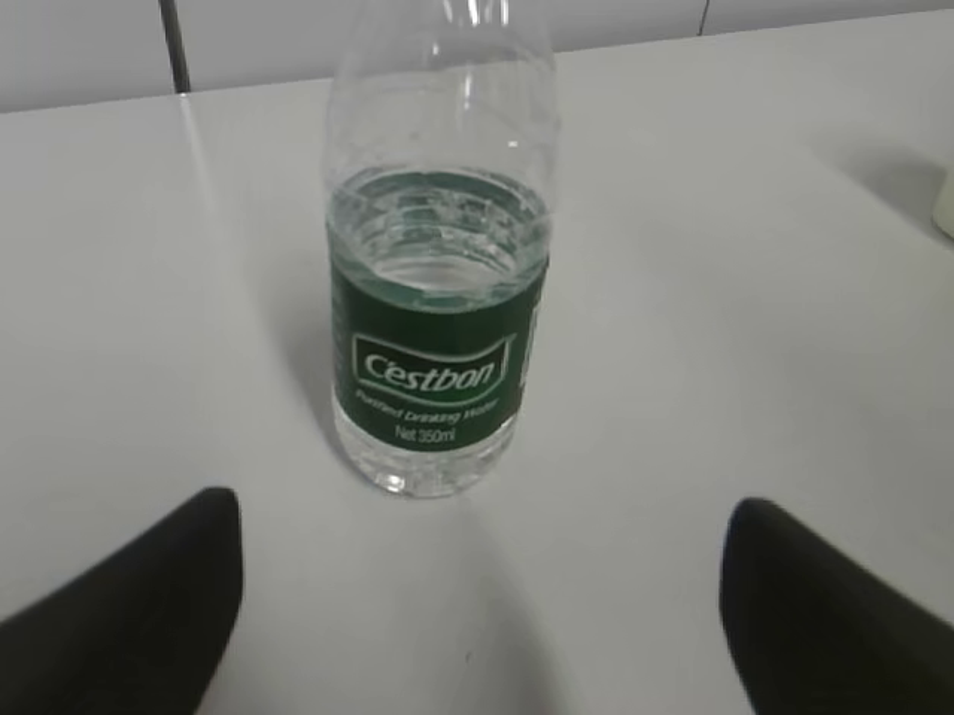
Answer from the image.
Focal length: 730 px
distance left right from fingers to the green label at x=425, y=380? 1.6cm left, approximately.
distance left right from fingers to the bottle at x=438, y=197? 1.3cm left, approximately.
Tell me how much farther the gripper must advance to line up with the green label at x=425, y=380. The green label at x=425, y=380: 6.8cm.
